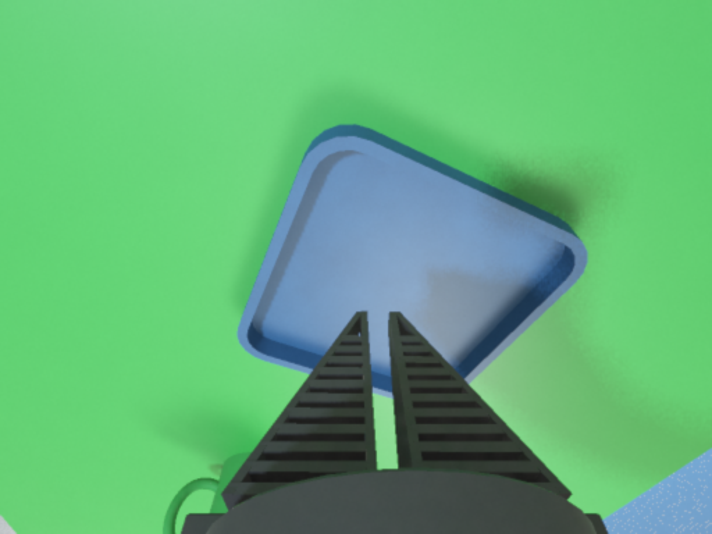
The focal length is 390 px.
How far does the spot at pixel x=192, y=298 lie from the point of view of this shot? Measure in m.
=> 0.262 m
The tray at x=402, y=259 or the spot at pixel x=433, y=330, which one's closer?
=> the tray at x=402, y=259
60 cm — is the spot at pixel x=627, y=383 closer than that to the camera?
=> yes
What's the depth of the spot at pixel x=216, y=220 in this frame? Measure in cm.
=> 22.5 cm
